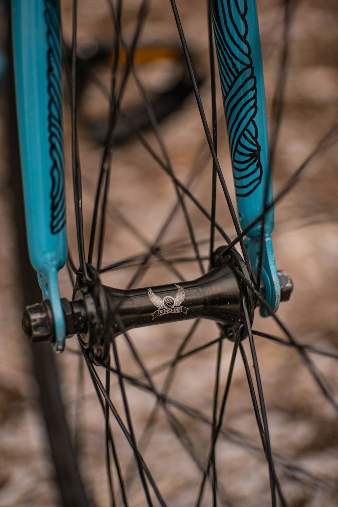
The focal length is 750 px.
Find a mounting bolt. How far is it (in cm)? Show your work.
Position in the image: (38, 323)
Opposite edges: (34, 305), (42, 341)
Apparent size = √((42 − 34)² + (341 − 305)²) = 37 px
Physical size ≈ 1.8 cm
Depth = focal length × physical size ÷ apparent size = 750 × 1.8 ÷ 37 = 36.5 cm
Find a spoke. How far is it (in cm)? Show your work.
Position in the image: (129, 423)
Opposite edges: (113, 336), (149, 505)
Apparent size = √((149 − 113)² + (505 − 336)²) = 173 px
Physical size ≈ 8.4 cm
Depth = focal length × physical size ÷ apparent size = 750 × 8.4 ÷ 173 = 36.4 cm
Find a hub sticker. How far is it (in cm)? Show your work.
Position in the image: (168, 303)
Opposite edges: (153, 304), (183, 300)
Apparent size = √((183 − 153)² + (304 − 300)²) = 30 px
Physical size ≈ 1.5 cm
Depth = focal length × physical size ÷ apparent size = 750 × 1.5 ÷ 30 = 37.5 cm
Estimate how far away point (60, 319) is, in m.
0.364
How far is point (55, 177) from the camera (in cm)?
41.1
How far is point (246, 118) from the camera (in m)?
0.382
